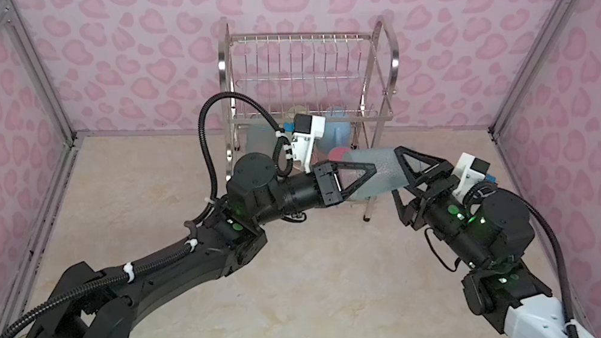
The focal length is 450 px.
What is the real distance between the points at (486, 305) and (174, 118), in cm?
89.9
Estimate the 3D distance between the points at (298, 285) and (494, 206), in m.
0.472
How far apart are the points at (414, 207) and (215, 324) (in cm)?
45.9
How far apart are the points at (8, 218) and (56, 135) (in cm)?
29.4
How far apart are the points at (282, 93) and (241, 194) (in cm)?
61.0
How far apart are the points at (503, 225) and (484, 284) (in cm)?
9.1
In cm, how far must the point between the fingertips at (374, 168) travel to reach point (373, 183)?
2.3
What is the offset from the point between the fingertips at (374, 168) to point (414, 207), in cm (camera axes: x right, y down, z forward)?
6.1, 6.0, 0.0
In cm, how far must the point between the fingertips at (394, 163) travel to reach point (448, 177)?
10.1
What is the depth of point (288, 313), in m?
0.910
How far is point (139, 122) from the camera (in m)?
1.241
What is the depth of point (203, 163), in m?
0.685
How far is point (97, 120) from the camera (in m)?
1.241
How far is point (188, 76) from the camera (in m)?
1.127
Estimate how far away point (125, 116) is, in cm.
122.8
